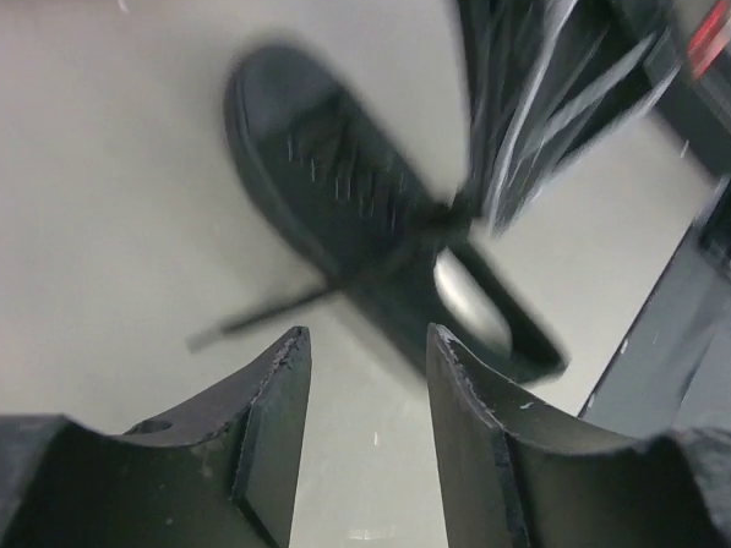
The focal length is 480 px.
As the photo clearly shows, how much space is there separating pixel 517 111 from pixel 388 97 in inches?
8.19

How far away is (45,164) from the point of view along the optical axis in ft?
0.837

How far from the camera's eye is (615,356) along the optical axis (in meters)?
0.355

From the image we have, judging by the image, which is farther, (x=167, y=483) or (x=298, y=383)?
(x=298, y=383)

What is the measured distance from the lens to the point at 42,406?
0.752ft

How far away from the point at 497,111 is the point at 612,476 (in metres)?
0.137

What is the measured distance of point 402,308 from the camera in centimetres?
25.9

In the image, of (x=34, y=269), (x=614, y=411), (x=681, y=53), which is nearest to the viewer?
(x=681, y=53)

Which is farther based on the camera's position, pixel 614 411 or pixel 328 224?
pixel 614 411

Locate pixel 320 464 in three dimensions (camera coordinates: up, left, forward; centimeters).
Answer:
(-10.7, 2.5, 26.6)

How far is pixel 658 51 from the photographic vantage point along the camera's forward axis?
0.151m

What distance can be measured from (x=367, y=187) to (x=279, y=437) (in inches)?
7.01

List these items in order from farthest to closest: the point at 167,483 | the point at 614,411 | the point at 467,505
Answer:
the point at 614,411 > the point at 467,505 > the point at 167,483

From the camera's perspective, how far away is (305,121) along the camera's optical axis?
0.264 m

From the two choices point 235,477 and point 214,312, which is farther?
point 214,312

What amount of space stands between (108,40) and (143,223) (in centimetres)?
11.6

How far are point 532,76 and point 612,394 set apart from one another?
0.923ft

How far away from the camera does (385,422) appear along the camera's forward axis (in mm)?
284

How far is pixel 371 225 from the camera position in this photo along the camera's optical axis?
25.8 cm

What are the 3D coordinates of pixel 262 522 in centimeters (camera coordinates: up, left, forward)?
(-4.4, 1.8, 8.4)

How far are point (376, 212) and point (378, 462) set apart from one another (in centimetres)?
14.5

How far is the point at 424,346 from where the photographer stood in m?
0.264

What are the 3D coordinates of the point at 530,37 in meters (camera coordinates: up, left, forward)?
(0.066, -0.046, 0.132)
